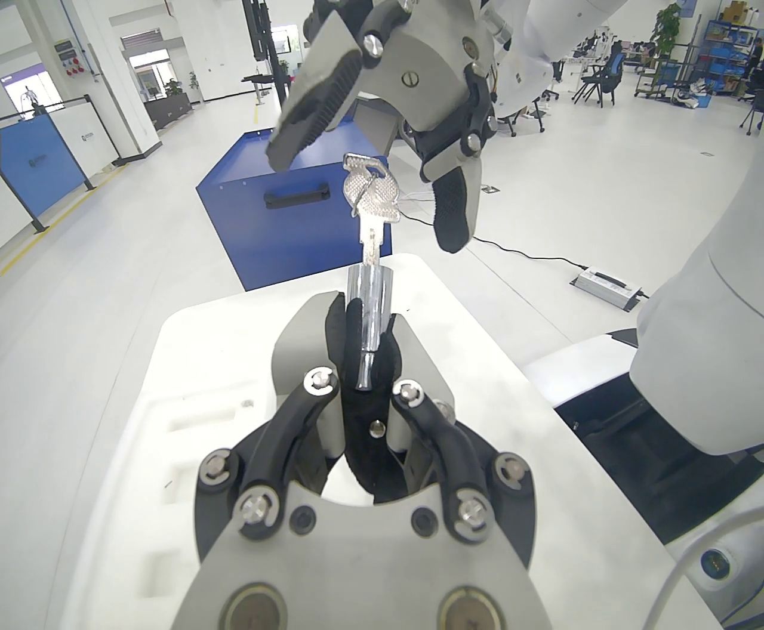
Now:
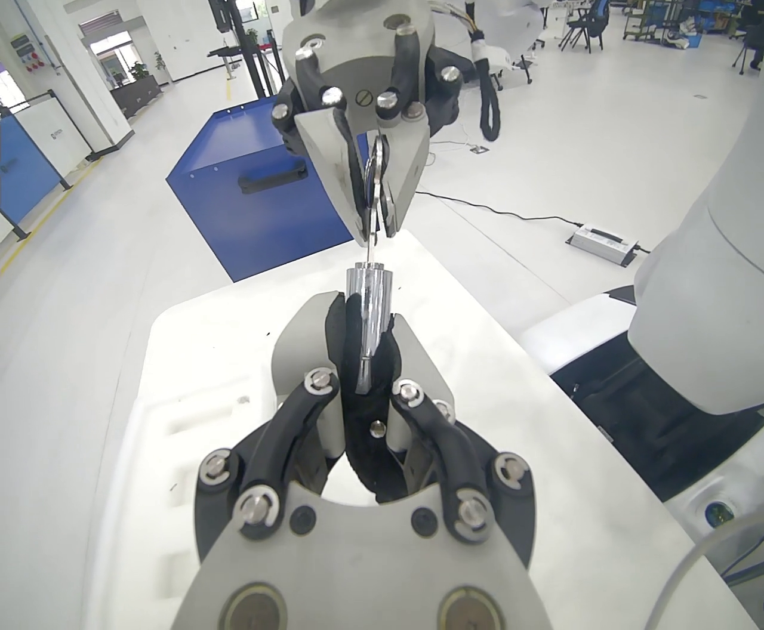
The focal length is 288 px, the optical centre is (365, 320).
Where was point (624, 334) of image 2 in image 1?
[625, 375]
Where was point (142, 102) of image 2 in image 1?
[173, 116]
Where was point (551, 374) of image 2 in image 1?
[554, 407]
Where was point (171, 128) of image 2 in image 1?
[198, 144]
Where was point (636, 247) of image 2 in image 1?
[639, 293]
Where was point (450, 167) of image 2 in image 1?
hidden
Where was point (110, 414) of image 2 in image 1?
[102, 412]
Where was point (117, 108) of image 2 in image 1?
[148, 120]
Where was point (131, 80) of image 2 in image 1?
[164, 95]
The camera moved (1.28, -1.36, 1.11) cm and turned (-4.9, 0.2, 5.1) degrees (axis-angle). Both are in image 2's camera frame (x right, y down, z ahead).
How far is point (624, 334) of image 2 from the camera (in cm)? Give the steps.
Match in image 1: (625, 375)
Lens distortion: too large to triangulate
Depth by eye ~ 66.8 cm
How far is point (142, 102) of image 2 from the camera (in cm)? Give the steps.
Match in image 1: (173, 116)
Lens distortion: too large to triangulate
Depth by eye ~ 531.1 cm
